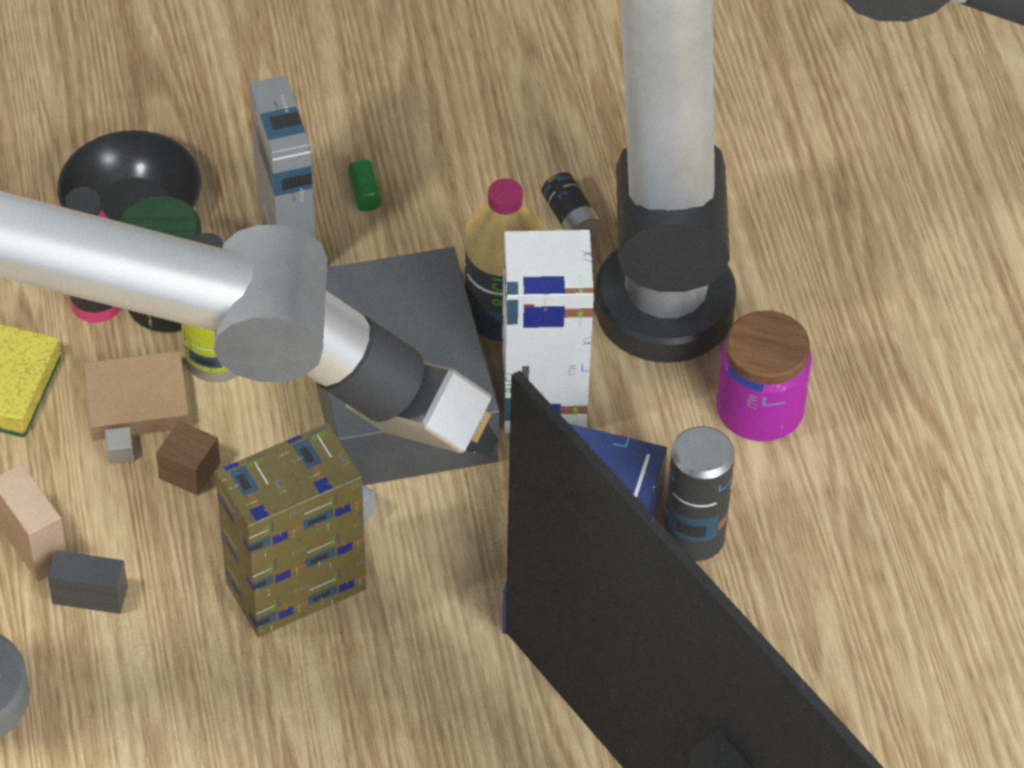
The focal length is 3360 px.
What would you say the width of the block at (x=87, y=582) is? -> That'd be about 0.07m.
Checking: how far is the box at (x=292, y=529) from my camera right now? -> The depth is 2.72m.
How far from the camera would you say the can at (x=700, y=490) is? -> 2.78m, roughly.
